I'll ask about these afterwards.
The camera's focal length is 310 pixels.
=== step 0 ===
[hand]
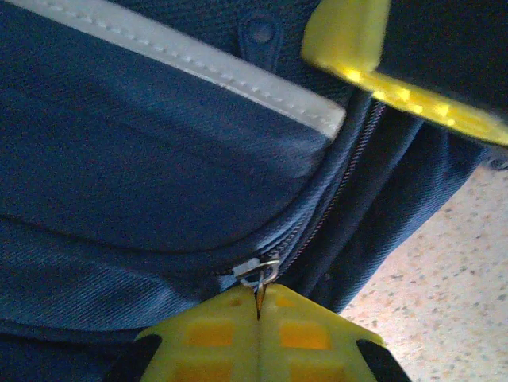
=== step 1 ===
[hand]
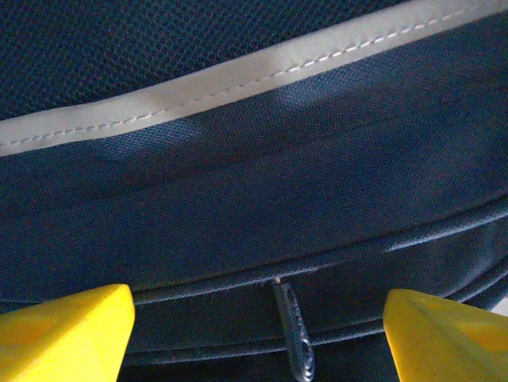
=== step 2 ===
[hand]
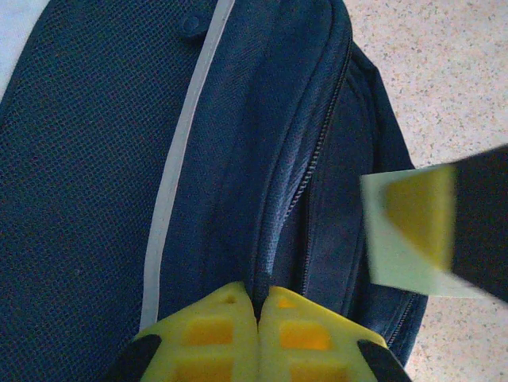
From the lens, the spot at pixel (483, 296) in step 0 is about 16.2 cm away.
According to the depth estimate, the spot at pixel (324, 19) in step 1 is 7.8 cm from the camera.
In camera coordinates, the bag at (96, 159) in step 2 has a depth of 12.4 cm.
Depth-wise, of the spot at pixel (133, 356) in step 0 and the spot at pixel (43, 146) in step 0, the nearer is the spot at pixel (133, 356) in step 0.
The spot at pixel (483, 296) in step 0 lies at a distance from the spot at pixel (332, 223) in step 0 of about 11.5 cm.
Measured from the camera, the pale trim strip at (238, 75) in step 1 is 8.3 cm away.
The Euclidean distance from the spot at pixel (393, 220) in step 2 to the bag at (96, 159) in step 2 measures 12.3 cm.
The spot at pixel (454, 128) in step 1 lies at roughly 9.2 cm from the camera.
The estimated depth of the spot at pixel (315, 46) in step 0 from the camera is 7.6 cm.
